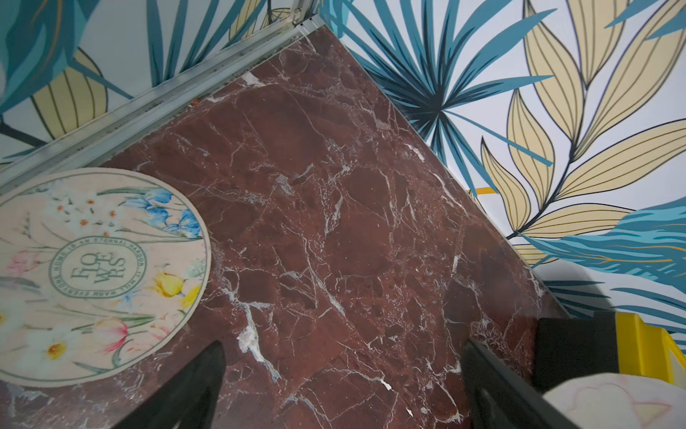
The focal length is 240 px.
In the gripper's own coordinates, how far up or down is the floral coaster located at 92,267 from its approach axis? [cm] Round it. down 5 cm
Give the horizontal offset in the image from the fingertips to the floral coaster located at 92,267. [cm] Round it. left 23 cm
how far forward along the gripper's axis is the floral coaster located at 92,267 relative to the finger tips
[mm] 111 mm
